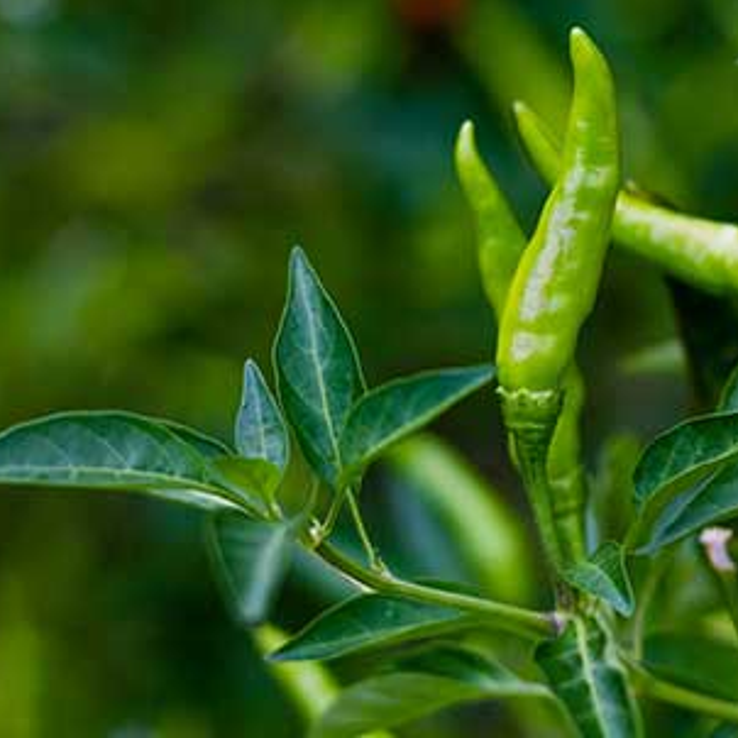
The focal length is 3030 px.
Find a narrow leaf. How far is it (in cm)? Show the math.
Pixel: (316, 367)
Opposite edges: (301, 250), (331, 485)
Size in the image = sqrt((331 - 301)^2 + (485 - 250)^2) = 237 px
Physical size ≈ 3.1 cm
Distance = focal length * physical size / size in the image = 3030 * 3.1 / 237 = 39.6 cm
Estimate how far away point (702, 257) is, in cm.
41.0
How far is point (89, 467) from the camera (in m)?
0.369
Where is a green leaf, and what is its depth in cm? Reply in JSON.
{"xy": [98, 458], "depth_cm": 37.0}
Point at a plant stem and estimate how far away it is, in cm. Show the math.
Pixel: (433, 595)
Opposite edges: (304, 543), (558, 631)
Size in the image = sqrt((558 - 304)^2 + (631 - 543)^2) = 269 px
Physical size ≈ 3.5 cm
Distance = focal length * physical size / size in the image = 3030 * 3.5 / 269 = 39.4 cm
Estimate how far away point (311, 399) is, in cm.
39.2
